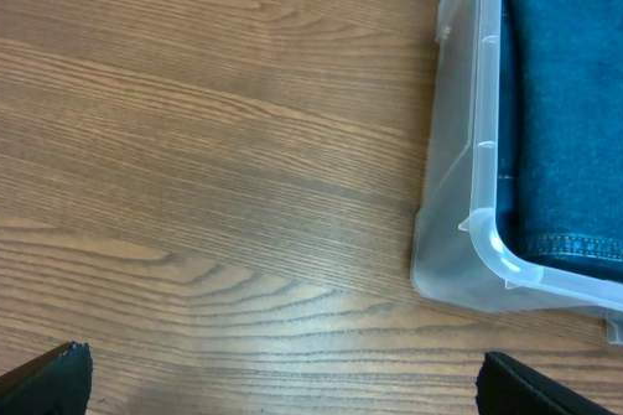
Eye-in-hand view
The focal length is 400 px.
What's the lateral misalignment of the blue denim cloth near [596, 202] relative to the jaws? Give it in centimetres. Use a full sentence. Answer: The horizontal offset in the image from the tool tip to the blue denim cloth near [596, 202] is 18.6 centimetres to the right.
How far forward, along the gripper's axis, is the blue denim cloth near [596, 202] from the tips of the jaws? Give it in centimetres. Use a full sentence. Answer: The fingertips would draw even with the blue denim cloth near [596, 202] after a forward move of 14.7 centimetres.
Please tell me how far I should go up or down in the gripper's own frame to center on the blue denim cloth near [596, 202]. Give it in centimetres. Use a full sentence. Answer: The up/down offset of the blue denim cloth near [596, 202] from the tool axis, in the gripper's frame, is 2.0 centimetres down.
